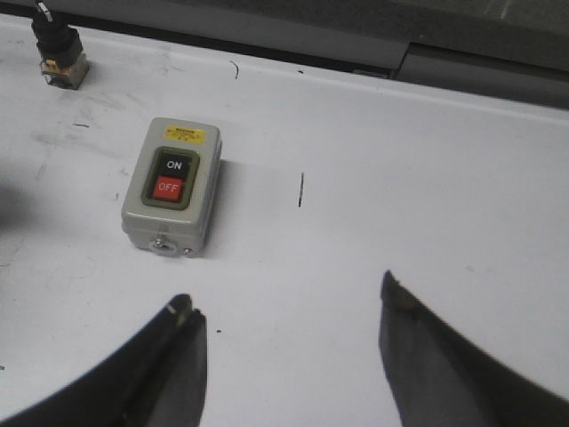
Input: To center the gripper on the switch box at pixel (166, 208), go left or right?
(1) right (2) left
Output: (2) left
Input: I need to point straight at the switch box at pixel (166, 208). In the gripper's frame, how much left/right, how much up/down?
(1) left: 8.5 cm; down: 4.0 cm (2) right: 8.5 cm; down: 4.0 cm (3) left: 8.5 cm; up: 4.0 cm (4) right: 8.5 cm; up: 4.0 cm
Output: (1) left: 8.5 cm; down: 4.0 cm
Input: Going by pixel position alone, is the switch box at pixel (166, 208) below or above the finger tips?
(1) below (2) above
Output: (2) above
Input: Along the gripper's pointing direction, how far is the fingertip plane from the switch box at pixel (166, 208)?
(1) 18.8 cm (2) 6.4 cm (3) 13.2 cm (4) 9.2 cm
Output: (1) 18.8 cm
